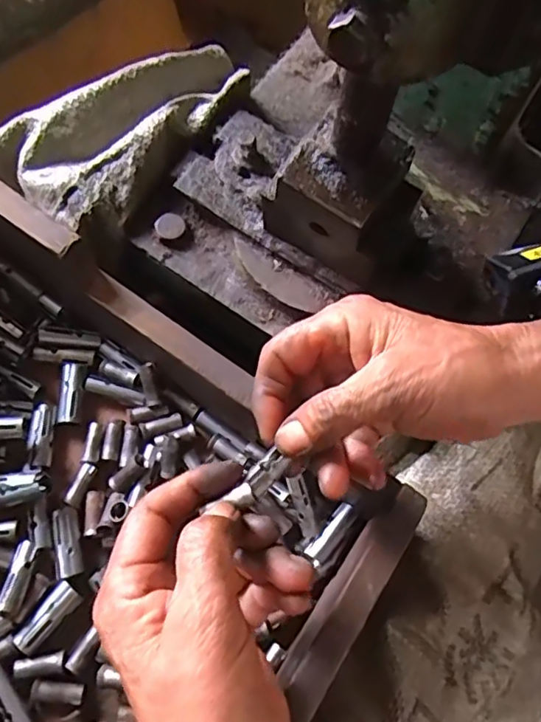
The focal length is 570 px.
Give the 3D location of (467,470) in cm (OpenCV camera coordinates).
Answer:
(12.0, 6.6, 34.6)

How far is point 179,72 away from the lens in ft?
1.264

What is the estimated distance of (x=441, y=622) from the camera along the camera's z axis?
321 millimetres

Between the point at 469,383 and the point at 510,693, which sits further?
the point at 510,693

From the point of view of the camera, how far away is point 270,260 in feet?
1.143

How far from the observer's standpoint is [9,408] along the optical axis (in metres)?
0.332

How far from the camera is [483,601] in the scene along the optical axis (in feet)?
1.072

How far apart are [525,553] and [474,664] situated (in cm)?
6.9

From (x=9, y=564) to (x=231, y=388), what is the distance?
5.90 inches

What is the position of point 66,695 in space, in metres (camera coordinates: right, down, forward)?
(-0.102, 0.168, 0.286)

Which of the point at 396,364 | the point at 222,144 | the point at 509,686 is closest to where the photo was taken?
the point at 396,364

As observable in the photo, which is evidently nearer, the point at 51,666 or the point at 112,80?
the point at 51,666

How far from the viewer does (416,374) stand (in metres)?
0.237

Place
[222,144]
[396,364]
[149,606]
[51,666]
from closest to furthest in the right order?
[149,606] < [396,364] < [51,666] < [222,144]

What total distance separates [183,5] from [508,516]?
0.623 m

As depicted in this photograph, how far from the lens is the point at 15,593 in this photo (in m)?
0.290

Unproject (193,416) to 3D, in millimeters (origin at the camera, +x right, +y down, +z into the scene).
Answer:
(-47, 34, 349)

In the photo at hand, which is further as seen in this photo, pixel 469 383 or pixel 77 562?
pixel 77 562

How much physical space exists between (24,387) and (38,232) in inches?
3.76

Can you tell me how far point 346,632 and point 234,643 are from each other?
92mm

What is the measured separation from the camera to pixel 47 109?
0.366 metres

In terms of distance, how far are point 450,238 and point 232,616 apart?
26.2cm

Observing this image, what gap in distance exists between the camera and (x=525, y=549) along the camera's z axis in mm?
335
